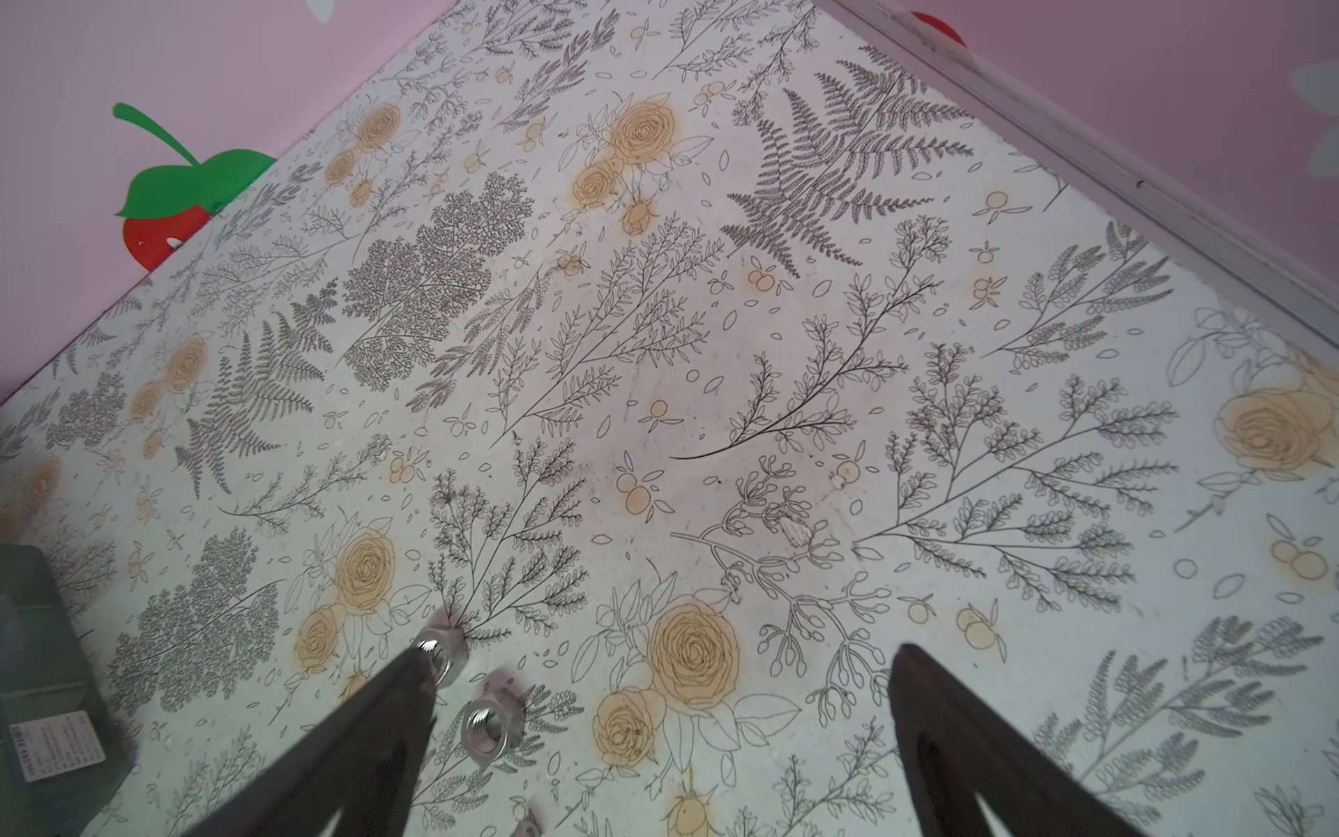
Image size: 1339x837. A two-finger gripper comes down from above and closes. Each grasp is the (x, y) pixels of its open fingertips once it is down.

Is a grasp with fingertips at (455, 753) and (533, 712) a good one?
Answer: Yes

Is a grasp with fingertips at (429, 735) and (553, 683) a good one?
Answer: Yes

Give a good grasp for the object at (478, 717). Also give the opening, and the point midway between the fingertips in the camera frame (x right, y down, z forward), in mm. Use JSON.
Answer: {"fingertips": [[478, 670], [506, 787]], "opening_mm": 46, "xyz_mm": [-76, 133, 212]}

